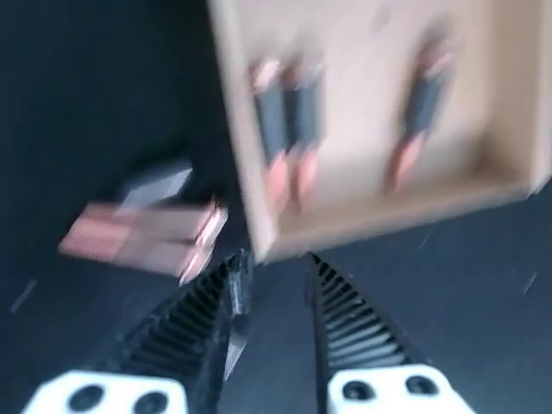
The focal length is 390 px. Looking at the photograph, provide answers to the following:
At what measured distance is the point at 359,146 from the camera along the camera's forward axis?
23.2cm

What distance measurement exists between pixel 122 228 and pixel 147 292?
1.72 inches

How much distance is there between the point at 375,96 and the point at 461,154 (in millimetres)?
68

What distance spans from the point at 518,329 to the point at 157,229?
0.851ft

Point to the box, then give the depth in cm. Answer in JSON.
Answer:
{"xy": [388, 215], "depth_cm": 23.2}

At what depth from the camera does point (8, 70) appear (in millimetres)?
193

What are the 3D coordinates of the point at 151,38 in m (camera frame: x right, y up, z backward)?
(-0.069, 0.087, -0.201)

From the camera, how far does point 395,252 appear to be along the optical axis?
0.253 meters

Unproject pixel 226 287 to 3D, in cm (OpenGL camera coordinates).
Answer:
(-1.8, -2.4, -11.4)

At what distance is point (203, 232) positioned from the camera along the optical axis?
0.220 metres

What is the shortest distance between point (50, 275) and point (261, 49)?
174mm

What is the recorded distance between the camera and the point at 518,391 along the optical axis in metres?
0.297

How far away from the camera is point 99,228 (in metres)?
0.217

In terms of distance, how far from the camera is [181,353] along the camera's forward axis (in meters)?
0.091

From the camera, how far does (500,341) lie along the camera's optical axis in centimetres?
28.2
